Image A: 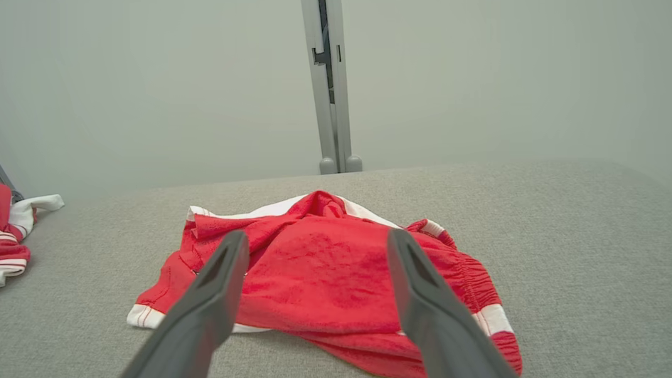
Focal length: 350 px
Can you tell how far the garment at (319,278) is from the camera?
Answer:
The depth is 283 millimeters.
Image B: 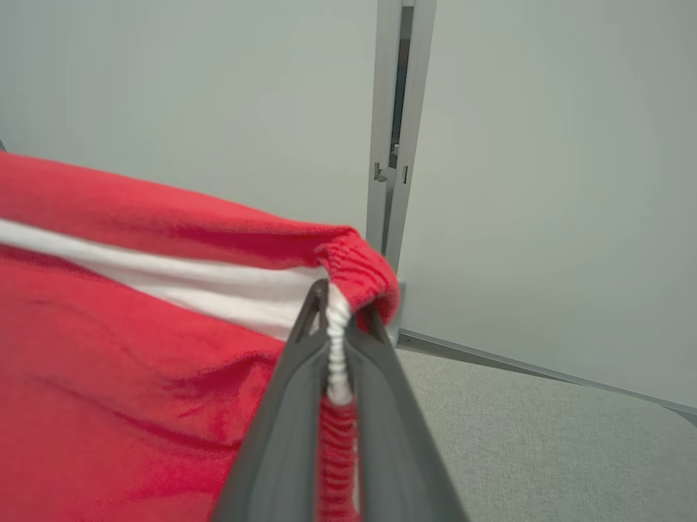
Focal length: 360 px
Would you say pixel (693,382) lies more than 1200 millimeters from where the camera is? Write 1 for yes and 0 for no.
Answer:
0
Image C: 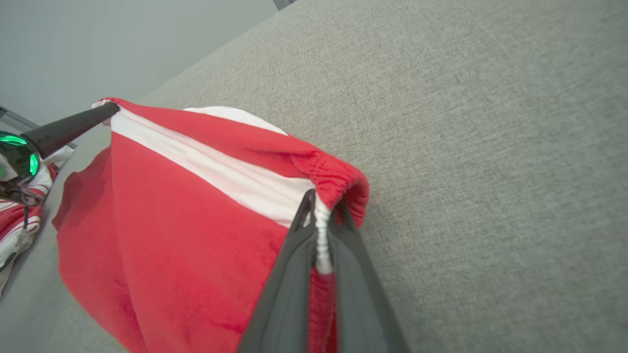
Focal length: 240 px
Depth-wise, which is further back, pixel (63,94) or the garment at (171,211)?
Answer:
Pixel (63,94) is more distant.
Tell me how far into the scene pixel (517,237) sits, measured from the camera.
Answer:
Roughly 95 millimeters from the viewpoint.
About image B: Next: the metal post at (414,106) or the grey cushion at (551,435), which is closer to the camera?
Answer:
The grey cushion, it seems.
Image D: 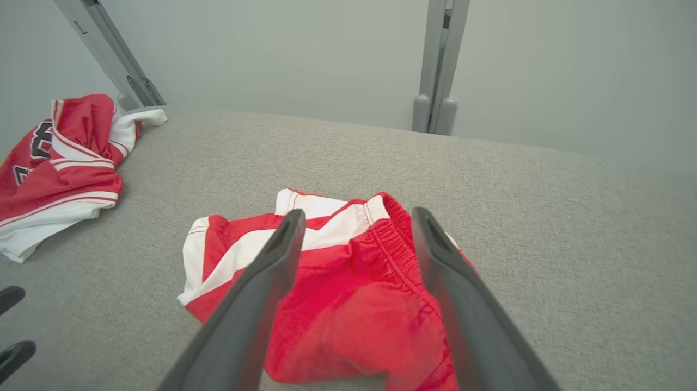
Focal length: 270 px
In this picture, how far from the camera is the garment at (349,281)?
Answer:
200 millimeters or so.
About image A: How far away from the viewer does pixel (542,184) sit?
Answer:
468 millimeters or so.
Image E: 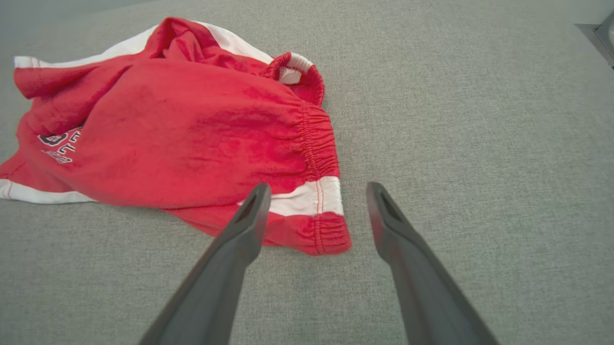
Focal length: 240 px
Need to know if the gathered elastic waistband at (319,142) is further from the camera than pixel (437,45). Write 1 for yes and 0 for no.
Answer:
0
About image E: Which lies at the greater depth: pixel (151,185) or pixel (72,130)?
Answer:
The farther one is pixel (72,130).
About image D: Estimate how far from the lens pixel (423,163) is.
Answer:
Pixel (423,163) sits about 349 millimeters away.
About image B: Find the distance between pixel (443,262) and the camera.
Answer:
I'd estimate 761 millimeters.
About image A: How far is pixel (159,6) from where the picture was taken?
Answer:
It's 754 millimeters away.
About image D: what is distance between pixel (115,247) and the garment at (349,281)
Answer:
They're about 284 millimeters apart.
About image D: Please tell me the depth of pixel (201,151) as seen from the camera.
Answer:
Roughly 396 millimeters.
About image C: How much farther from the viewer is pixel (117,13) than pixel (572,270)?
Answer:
Around 506 millimeters deeper.
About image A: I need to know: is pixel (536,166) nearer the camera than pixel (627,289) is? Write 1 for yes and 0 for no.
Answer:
0
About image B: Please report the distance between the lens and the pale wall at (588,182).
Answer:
The camera is 606 millimeters from the pale wall at (588,182).
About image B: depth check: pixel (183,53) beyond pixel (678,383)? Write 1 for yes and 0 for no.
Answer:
0
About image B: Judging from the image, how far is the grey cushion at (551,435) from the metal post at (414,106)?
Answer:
I'd say 511 millimeters.
